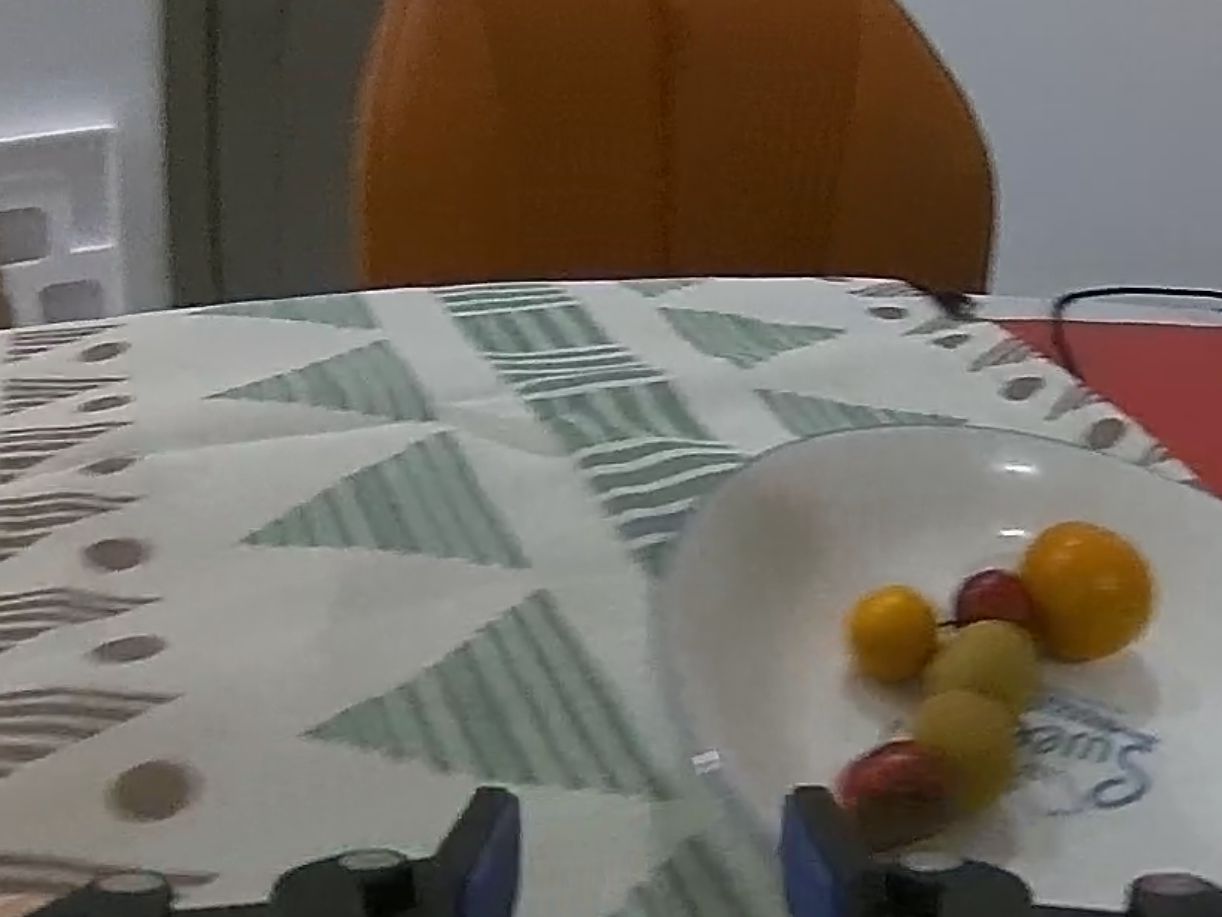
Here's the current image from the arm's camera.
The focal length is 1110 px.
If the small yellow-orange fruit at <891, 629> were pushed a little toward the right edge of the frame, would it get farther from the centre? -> yes
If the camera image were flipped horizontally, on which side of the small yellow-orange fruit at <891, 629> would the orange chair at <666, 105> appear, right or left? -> right
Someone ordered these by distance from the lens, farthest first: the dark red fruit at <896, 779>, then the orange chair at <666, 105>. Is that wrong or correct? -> wrong
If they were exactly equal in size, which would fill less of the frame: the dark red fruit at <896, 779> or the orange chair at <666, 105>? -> the orange chair
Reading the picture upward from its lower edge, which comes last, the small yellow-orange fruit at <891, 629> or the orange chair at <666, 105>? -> the orange chair
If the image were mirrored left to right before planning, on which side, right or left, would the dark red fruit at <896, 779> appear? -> left
